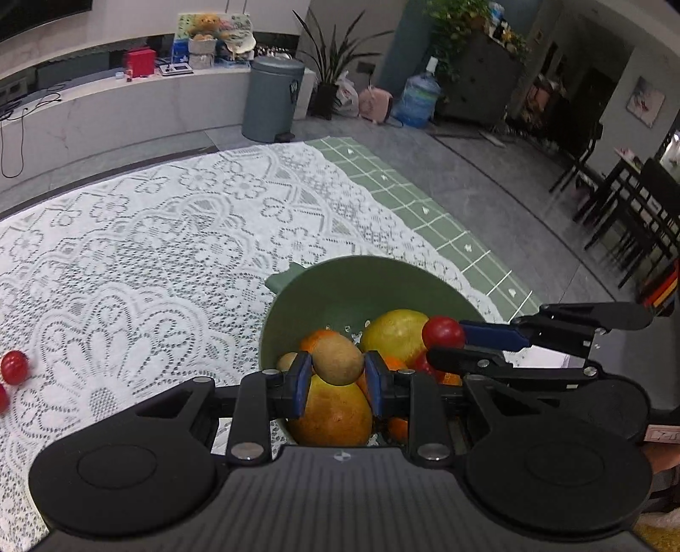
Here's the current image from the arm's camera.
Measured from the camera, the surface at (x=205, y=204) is 38.5cm away.
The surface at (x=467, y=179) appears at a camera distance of 175.9cm.
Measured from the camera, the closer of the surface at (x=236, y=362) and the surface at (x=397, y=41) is the surface at (x=236, y=362).
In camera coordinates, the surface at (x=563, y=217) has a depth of 202.6cm.
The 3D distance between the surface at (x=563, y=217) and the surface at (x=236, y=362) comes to 261.9cm.
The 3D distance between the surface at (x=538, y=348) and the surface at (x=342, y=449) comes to 42.1cm.
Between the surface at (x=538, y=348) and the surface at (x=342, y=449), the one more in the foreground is the surface at (x=342, y=449).
